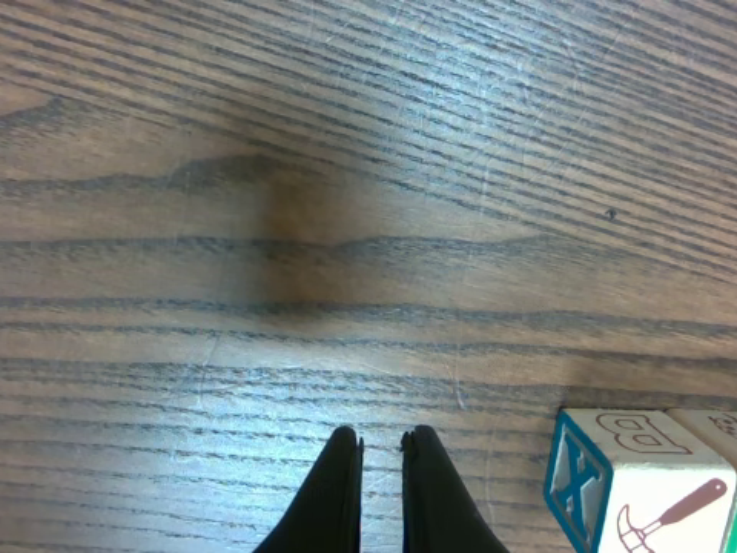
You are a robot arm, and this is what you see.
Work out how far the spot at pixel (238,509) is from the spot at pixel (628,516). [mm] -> 99
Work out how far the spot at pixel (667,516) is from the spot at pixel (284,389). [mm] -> 96
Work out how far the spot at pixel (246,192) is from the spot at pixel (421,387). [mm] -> 68
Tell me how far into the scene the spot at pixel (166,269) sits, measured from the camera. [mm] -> 123
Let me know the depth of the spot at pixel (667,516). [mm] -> 112
